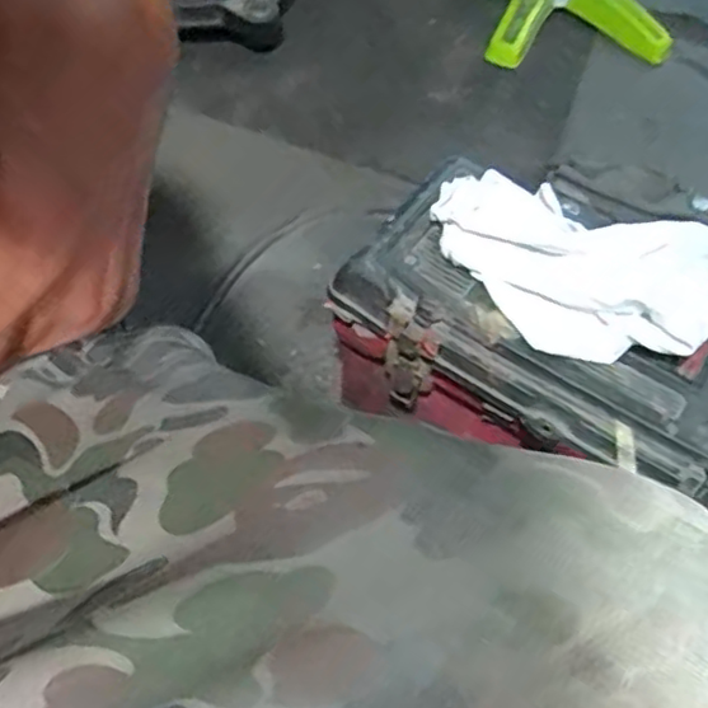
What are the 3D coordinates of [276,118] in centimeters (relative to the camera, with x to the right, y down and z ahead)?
(-10.0, -30.5, 100.3)

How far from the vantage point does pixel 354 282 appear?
2.008 feet

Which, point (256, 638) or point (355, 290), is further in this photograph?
point (355, 290)

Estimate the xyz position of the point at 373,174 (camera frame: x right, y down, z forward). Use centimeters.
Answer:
(2.4, -22.4, 95.8)

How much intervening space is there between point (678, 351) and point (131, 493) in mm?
446

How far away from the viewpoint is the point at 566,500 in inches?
7.76

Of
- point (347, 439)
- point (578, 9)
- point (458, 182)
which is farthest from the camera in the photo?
point (578, 9)

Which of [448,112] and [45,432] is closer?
[45,432]

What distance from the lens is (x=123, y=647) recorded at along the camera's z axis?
17.8 cm

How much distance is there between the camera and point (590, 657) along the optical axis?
16.7 cm

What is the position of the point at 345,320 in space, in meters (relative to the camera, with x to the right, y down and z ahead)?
(-0.007, -0.028, 0.646)

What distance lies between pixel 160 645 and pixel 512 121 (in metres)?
1.07

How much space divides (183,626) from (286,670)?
27mm

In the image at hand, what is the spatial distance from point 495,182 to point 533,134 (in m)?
0.48

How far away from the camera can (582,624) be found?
0.557 ft

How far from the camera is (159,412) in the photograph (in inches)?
10.36

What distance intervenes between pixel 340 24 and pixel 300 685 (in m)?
1.26

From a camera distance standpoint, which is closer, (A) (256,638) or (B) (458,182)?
(A) (256,638)

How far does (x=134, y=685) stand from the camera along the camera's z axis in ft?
0.57

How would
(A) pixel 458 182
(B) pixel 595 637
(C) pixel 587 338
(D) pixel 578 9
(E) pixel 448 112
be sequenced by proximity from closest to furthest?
(B) pixel 595 637
(C) pixel 587 338
(A) pixel 458 182
(E) pixel 448 112
(D) pixel 578 9

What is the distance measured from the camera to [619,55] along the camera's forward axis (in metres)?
1.23

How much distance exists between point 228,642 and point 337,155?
0.86 m

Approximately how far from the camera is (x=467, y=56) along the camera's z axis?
124.2cm
